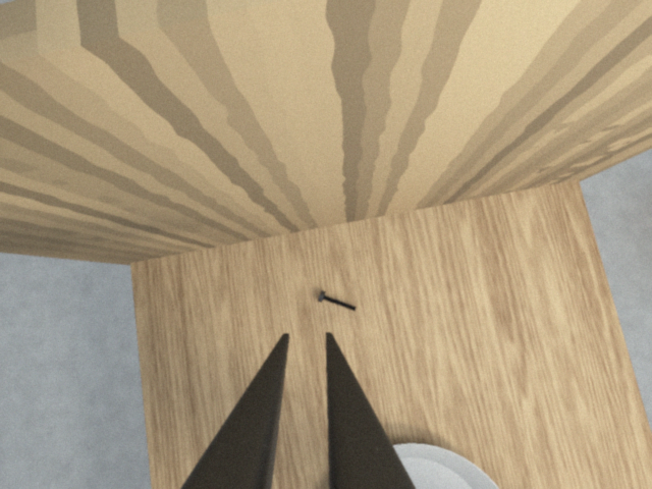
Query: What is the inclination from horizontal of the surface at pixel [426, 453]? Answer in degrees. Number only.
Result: 43
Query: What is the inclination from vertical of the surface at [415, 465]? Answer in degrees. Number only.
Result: 90
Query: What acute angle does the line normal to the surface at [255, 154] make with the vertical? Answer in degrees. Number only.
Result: 90
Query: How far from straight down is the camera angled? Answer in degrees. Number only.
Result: 8
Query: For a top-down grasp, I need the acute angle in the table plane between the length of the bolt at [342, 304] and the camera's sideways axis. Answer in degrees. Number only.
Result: 20
